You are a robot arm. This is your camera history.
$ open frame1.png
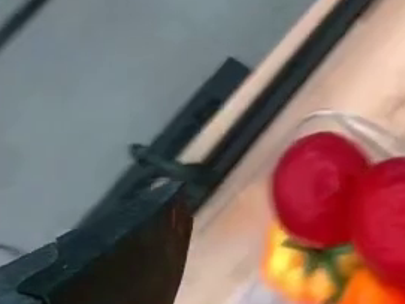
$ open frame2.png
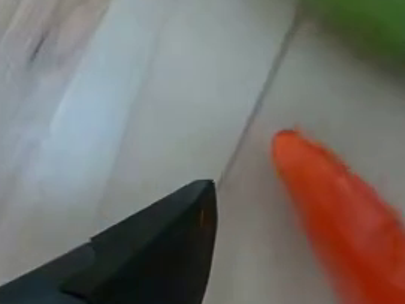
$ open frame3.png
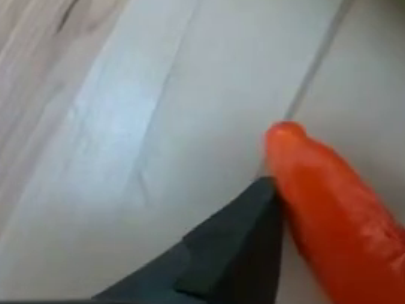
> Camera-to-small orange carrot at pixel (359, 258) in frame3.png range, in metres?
approximately 0.08 m
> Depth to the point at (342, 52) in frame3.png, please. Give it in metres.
approximately 0.10 m
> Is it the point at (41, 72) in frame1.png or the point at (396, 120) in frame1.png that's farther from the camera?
the point at (41, 72) in frame1.png
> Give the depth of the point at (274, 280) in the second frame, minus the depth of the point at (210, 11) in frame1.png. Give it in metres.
-1.38 m
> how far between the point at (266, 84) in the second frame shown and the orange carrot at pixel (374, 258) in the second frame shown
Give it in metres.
approximately 0.05 m
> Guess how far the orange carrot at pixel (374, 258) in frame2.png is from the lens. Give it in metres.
approximately 0.11 m
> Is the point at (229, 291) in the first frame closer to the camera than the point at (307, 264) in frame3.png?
no
